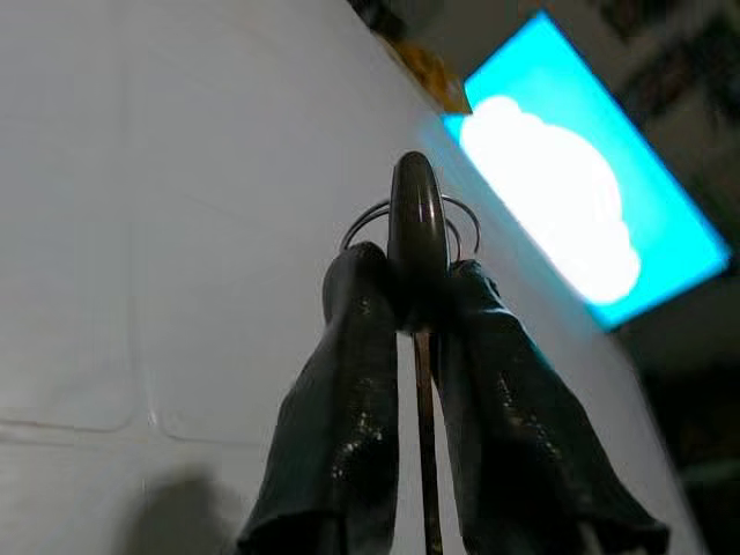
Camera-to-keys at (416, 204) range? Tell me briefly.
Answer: Looks like 9.3 centimetres.
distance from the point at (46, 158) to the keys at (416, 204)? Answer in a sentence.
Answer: It's about 13.6 centimetres.
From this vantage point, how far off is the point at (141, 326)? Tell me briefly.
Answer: Approximately 14.7 centimetres.
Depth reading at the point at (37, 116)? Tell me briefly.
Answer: 16.4 centimetres from the camera.
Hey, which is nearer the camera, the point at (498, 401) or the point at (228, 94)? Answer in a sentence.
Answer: That's the point at (498, 401).
